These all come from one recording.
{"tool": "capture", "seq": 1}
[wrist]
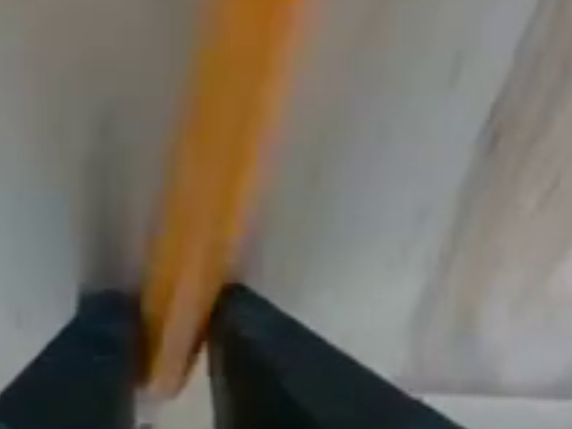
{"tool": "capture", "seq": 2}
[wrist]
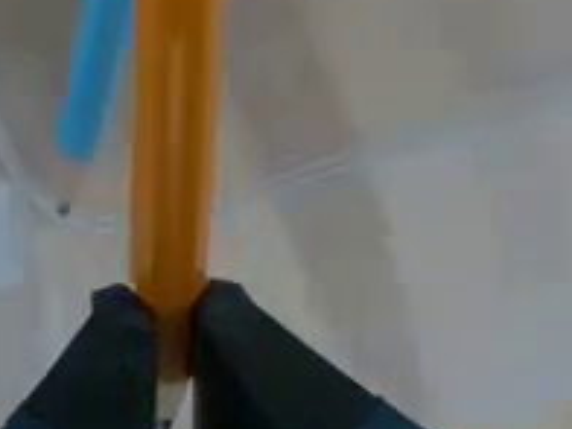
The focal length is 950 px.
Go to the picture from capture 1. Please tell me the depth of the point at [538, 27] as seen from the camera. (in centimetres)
8.1 cm
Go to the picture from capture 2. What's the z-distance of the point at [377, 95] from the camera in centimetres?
15.1 cm
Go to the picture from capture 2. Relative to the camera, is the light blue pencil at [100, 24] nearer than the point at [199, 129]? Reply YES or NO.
NO
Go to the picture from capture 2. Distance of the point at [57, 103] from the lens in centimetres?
13.7 cm
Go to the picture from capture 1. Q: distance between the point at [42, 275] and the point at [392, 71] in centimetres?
3.8 cm
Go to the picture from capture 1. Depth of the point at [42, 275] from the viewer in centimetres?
9.1 cm
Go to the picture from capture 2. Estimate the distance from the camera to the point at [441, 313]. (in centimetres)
17.4 cm
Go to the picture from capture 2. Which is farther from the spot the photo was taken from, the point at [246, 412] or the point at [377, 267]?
the point at [377, 267]
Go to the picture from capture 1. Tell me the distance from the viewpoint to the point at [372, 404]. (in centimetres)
7.9 cm
